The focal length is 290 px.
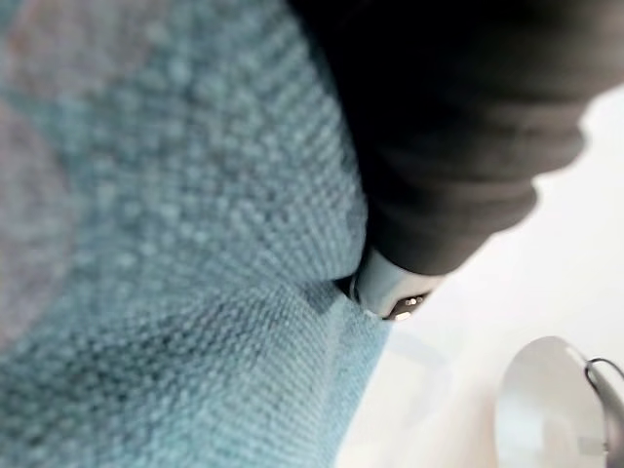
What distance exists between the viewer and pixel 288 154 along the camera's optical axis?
0.198 ft

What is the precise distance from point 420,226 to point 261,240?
0.117ft

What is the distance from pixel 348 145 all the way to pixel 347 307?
5.9cm

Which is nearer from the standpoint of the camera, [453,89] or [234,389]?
[453,89]

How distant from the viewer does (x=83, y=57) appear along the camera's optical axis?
0.138 ft

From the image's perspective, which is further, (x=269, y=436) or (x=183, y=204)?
(x=269, y=436)

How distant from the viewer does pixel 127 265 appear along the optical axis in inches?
2.02

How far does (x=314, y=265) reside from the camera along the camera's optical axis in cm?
7.8

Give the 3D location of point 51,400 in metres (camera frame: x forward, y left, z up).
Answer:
(0.047, 0.043, -0.026)

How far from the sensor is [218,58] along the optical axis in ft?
0.161

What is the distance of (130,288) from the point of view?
0.174 ft

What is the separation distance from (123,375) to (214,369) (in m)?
0.017

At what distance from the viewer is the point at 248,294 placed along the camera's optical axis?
7.0 centimetres

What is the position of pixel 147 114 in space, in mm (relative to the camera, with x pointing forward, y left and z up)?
(47, 27, 20)

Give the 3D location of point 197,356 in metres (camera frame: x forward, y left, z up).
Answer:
(0.064, 0.027, -0.025)

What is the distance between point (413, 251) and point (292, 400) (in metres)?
0.056

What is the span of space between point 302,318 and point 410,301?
3.2 cm

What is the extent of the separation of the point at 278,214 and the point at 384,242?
2.9cm

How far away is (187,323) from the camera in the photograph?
0.062 meters

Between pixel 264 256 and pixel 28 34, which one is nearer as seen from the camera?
pixel 28 34

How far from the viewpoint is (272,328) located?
0.252 feet
